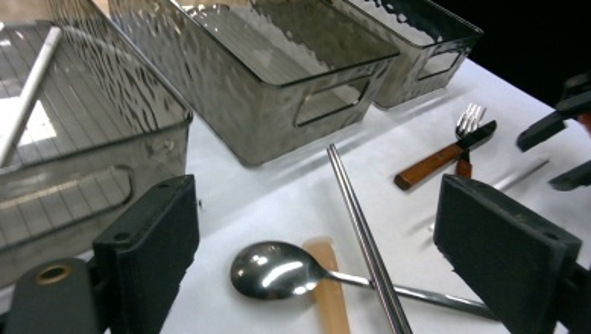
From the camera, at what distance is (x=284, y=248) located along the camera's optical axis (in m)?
0.195

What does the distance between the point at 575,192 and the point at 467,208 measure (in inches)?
14.57

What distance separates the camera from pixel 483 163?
1.130 ft

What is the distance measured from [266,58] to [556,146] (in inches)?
14.75

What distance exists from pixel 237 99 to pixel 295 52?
0.587 ft

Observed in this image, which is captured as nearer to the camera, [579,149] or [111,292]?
[111,292]

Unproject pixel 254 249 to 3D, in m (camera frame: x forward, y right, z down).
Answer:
(0.194, -0.024, 0.049)

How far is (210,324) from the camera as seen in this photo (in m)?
0.172

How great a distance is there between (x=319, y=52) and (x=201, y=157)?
0.599ft

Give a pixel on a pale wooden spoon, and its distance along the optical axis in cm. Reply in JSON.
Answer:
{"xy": [330, 290], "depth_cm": 18.8}

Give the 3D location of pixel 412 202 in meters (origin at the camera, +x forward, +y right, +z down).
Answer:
(0.276, 0.098, 0.030)

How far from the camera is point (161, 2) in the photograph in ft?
0.841

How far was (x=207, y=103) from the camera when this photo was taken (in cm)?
25.9

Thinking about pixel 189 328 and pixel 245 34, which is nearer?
pixel 189 328

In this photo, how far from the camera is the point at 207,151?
0.255 meters

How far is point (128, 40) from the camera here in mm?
194

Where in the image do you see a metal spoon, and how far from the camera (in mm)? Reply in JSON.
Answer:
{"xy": [277, 269], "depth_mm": 186}

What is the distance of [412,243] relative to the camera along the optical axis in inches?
9.64

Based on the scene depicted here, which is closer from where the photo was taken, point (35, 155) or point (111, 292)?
point (111, 292)
